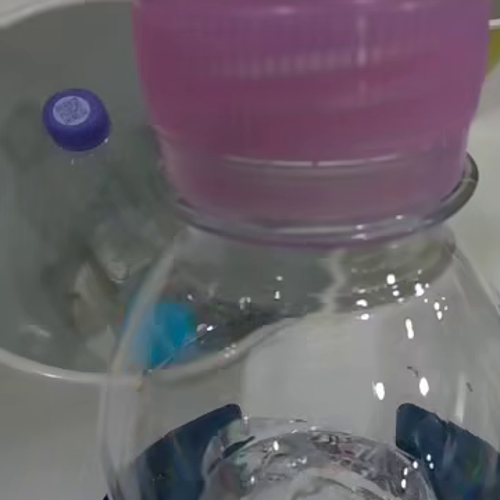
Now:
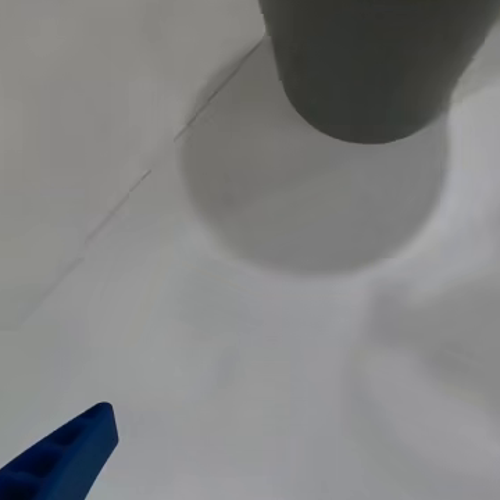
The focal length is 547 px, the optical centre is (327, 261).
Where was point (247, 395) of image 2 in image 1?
out of view
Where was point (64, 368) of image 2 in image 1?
out of view
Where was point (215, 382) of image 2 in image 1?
out of view
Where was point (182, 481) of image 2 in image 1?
out of view
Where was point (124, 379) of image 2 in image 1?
out of view
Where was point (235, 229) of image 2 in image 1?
out of view
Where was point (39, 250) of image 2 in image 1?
out of view
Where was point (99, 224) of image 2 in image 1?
out of view
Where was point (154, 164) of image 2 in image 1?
out of view
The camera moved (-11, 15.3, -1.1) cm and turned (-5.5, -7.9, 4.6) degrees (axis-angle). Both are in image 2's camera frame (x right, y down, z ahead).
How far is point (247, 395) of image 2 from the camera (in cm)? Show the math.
In image 1: out of view, so can't triangulate
Depth ≈ 41.5 cm
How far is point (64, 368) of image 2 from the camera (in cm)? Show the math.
In image 1: out of view, so can't triangulate
Depth ≈ 41.1 cm
